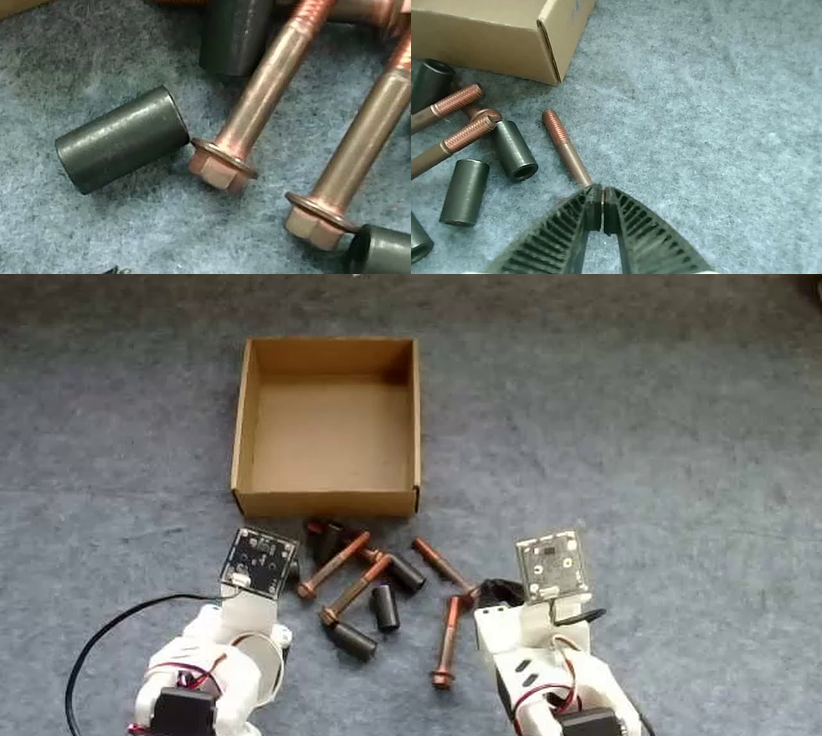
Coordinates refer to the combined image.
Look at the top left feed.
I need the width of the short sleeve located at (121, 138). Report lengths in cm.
~1.7 cm
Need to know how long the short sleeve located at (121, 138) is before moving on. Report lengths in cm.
~3.4 cm
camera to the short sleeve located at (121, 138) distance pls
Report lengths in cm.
~13.0 cm
